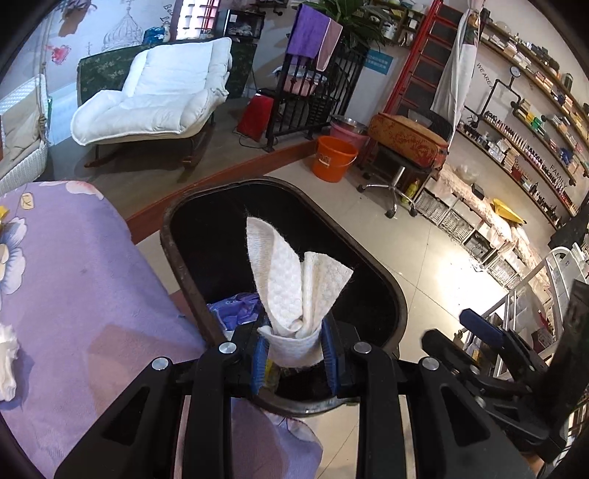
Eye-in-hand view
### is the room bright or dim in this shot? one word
bright

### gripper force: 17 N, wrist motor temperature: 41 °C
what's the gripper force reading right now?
17 N

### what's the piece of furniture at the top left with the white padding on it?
a cushioned lounge chair

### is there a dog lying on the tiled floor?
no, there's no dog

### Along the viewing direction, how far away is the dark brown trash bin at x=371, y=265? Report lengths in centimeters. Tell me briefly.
Maybe 27 cm.

